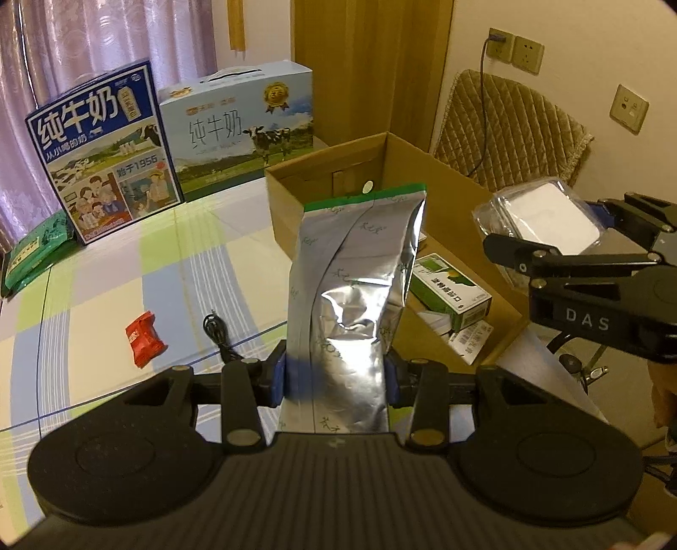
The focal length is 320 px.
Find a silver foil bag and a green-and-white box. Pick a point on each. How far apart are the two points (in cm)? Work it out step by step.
Silver foil bag: at (356, 247), depth ≈ 13.2 cm
Green-and-white box: at (443, 289), depth ≈ 35.5 cm
Gap across the image ≈ 12.0 cm
Depth gap = 35.5 - 13.2 = 22.3 cm
Straight-line distance = sqrt(gap across the image^2 + depth gap^2) = sqrt(12.0^2 + 22.3^2) = 25.3 cm
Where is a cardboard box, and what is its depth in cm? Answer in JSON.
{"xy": [231, 123], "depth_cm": 47.5}
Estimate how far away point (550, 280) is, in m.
0.113
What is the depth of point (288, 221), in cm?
37.8
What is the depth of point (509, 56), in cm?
58.8
